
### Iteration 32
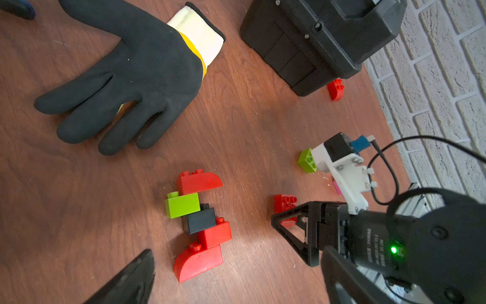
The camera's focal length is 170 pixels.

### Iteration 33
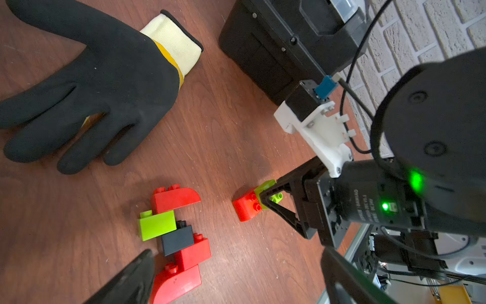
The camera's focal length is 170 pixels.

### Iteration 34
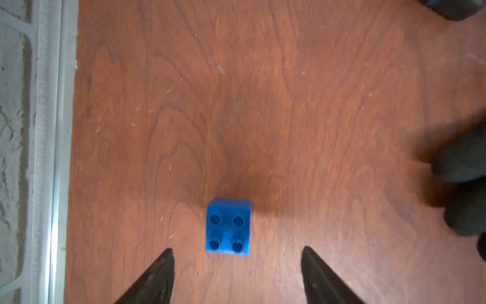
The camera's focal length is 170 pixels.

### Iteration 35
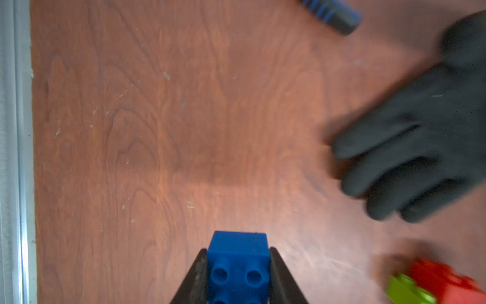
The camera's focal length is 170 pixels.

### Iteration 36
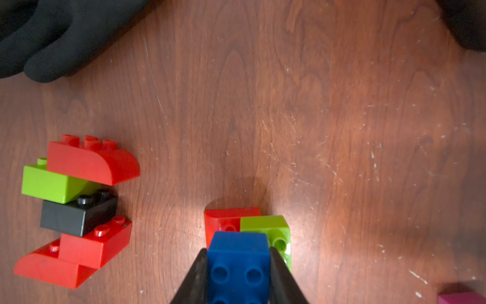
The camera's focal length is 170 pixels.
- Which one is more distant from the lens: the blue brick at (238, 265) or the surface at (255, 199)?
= surface at (255, 199)
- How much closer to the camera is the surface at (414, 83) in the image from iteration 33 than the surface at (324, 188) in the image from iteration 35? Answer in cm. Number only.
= 7.4
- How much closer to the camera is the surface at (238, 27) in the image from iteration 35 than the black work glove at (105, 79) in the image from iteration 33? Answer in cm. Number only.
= 3.5
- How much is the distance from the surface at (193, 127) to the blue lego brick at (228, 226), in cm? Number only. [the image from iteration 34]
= 7.6
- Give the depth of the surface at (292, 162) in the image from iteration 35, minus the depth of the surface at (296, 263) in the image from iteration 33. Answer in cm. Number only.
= -14.0
